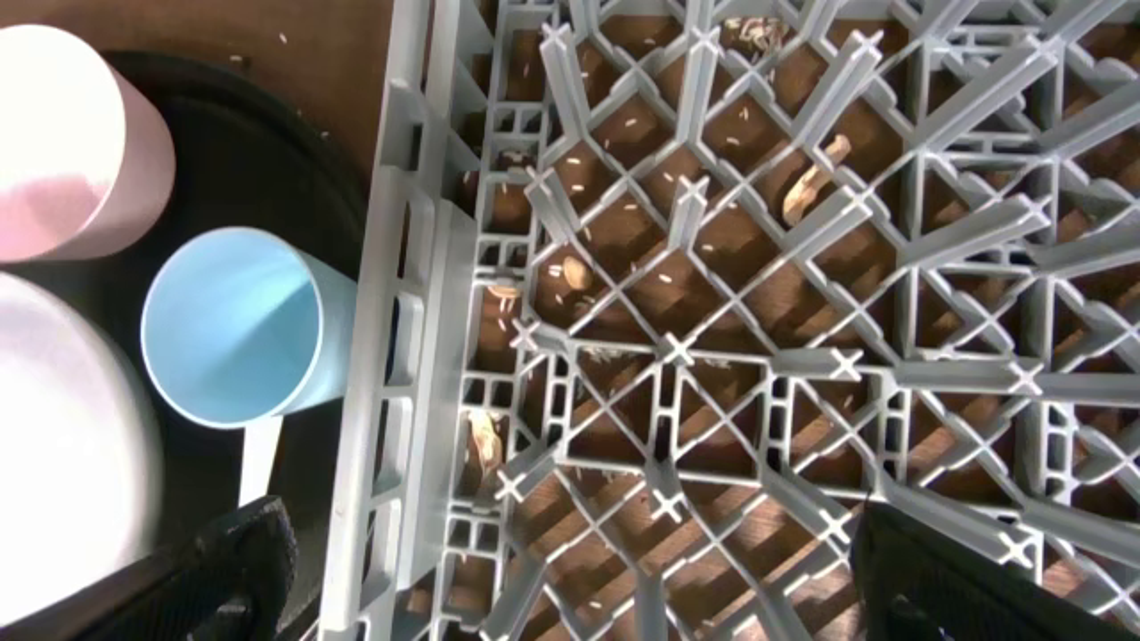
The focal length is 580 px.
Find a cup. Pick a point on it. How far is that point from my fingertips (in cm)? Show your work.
Where the fingertips would meet: at (563, 532), depth ≈ 9.5 cm
Cup: at (84, 134), depth ≈ 32.1 cm
Forward = object depth − fingertip depth = 32.1 − 9.5 = 22.6 cm
Right of the fingertips ≈ -26.9 cm
Down from the fingertips ≈ -13.9 cm
Total distance = √(forward² + right² + down²) = √(22.6² + (-26.9)² + (-13.9)²) = 37.8 cm
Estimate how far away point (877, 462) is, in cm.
25.1
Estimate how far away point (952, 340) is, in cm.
25.1
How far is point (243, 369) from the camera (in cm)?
25.2
